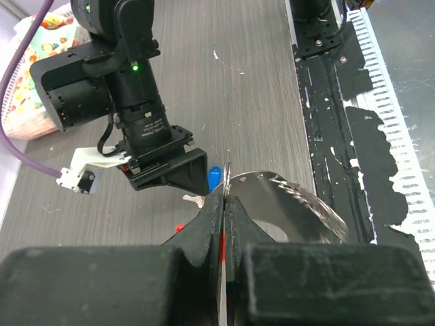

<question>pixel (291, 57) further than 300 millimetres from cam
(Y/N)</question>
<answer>Y</answer>
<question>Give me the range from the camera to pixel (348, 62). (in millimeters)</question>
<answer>Its depth is about 452 millimetres.</answer>
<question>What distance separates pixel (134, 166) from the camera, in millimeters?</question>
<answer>About 337 millimetres from the camera.</answer>
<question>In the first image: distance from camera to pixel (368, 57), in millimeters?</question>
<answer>The camera is 442 millimetres from pixel (368, 57).</answer>
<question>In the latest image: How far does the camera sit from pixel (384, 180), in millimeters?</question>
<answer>Pixel (384, 180) sits about 362 millimetres away.</answer>
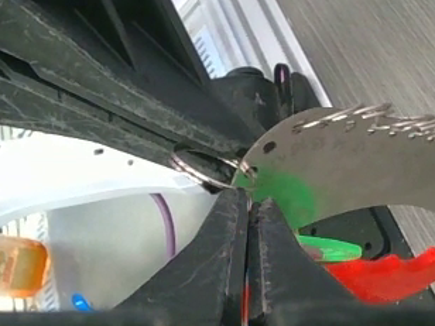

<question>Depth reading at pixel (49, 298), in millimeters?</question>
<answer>It's about 822 millimetres away.</answer>
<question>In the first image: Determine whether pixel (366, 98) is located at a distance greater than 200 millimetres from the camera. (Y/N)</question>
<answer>Y</answer>
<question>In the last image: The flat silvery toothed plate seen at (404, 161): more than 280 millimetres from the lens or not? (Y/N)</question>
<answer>N</answer>
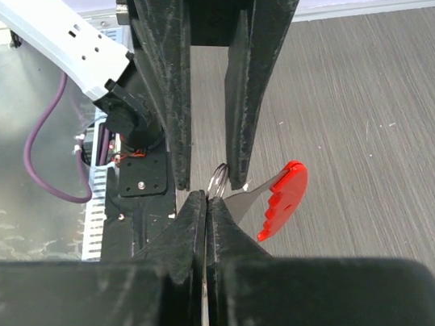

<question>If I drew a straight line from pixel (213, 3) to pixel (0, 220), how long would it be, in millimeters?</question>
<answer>About 481 millimetres.</answer>
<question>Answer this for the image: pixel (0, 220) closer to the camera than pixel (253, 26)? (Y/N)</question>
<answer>N</answer>
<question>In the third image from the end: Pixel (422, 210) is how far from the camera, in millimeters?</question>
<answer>Roughly 331 millimetres from the viewpoint.</answer>
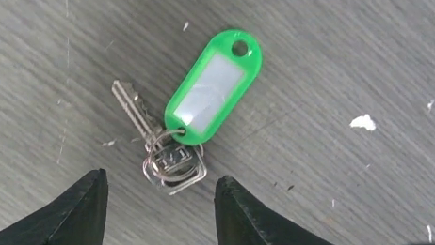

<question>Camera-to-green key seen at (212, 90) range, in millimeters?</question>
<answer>Close to 155 millimetres.</answer>
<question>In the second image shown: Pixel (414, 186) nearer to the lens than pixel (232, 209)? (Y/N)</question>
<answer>N</answer>
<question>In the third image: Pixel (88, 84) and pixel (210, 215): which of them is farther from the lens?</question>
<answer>Pixel (88, 84) lies farther out.</answer>
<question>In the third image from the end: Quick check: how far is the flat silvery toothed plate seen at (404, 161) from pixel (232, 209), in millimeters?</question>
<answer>roughly 68 millimetres</answer>
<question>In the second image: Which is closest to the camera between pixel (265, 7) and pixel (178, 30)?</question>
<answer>Pixel (178, 30) is closest.</answer>
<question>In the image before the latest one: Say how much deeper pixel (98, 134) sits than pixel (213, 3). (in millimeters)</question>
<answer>Approximately 397 millimetres.</answer>
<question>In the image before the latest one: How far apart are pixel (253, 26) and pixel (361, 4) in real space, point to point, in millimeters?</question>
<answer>Somewhere around 672 millimetres.</answer>
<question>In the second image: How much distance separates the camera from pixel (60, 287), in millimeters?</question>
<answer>It's roughly 815 millimetres from the lens.</answer>
